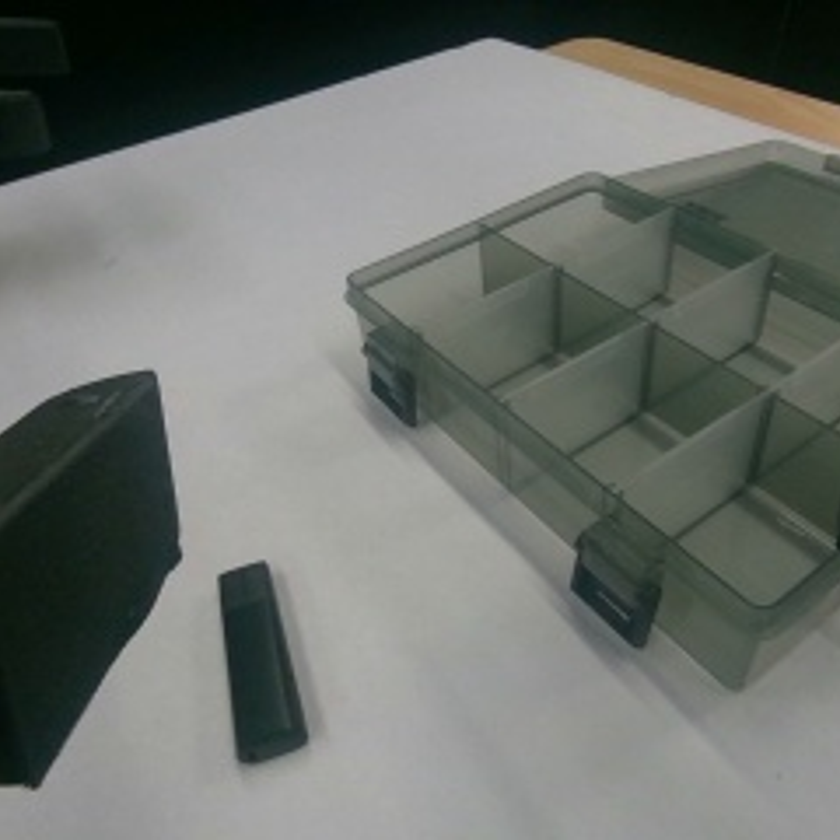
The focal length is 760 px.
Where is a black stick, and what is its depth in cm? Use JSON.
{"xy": [260, 663], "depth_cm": 20.9}
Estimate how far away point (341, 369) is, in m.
0.32
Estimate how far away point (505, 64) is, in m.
0.58
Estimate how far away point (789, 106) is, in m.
0.51
